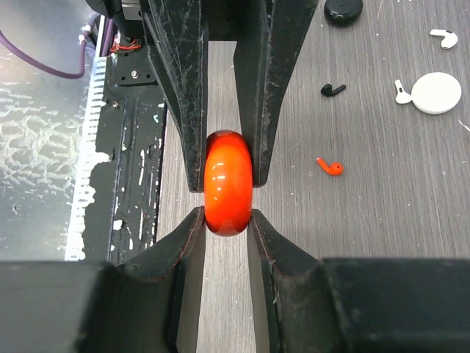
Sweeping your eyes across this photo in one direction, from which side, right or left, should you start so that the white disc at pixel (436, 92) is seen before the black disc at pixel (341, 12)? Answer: right
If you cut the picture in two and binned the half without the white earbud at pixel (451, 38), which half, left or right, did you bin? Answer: left
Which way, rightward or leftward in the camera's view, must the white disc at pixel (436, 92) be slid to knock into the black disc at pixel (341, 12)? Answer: leftward
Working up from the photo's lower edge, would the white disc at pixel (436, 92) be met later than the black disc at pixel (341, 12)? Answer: no
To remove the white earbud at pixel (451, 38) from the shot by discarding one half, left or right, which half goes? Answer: right
